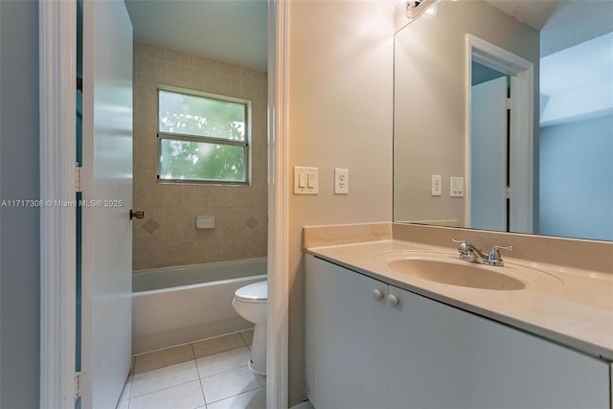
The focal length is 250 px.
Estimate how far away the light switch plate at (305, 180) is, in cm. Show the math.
Endpoints: (305, 166), (305, 194)
Physical size: about 12.2 cm
Size in the image = 194 - 166 = 28 px
Depth = focal length * physical size / size in the image = 250 * 12.2 / 28 = 108.9 cm
